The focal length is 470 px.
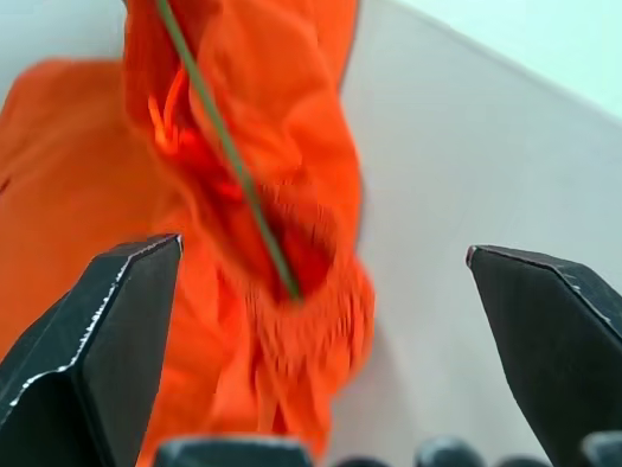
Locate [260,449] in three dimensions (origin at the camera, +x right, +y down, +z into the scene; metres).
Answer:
(-0.006, 0.024, 0.052)

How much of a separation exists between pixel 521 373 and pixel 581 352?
17 millimetres

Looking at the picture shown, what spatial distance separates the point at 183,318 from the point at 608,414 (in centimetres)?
16.1

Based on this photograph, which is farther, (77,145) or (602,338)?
(77,145)

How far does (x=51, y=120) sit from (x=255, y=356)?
0.859ft

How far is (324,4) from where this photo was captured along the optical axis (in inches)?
14.15

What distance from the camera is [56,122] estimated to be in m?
0.333

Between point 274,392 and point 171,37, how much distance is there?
17.4 cm

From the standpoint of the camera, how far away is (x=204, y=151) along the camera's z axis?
235 millimetres

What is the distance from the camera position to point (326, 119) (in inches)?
11.02

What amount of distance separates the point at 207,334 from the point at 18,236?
174 millimetres

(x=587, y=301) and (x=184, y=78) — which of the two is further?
(x=184, y=78)

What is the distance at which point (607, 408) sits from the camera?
0.212 feet

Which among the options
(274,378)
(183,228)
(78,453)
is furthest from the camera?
(183,228)

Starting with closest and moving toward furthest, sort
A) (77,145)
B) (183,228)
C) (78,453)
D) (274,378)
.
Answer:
(78,453) < (274,378) < (183,228) < (77,145)

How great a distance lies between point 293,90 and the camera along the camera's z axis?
273 millimetres

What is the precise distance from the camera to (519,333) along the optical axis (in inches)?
3.36

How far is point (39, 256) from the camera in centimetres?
27.9

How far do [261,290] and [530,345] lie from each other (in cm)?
13.0

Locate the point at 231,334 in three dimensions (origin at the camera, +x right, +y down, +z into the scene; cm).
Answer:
(-3.3, 4.2, 19.3)

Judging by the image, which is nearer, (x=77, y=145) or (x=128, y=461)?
(x=128, y=461)

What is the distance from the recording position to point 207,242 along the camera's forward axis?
207 millimetres

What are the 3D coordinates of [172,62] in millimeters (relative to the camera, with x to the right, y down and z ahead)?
(-71, -87, 233)
